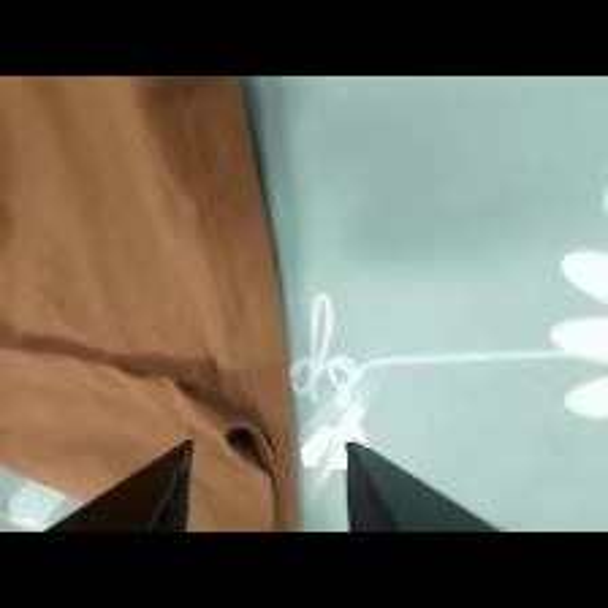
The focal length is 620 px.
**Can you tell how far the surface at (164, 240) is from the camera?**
25.5 cm

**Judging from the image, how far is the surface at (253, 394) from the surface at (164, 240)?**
7.6 cm

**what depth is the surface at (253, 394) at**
27.1 cm

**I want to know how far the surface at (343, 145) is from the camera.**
19.7 cm

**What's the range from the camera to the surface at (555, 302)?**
18.4 cm

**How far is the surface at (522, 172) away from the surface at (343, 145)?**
5.5 cm

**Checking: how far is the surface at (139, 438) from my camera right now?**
33.6 cm

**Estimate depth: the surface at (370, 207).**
20.2 cm

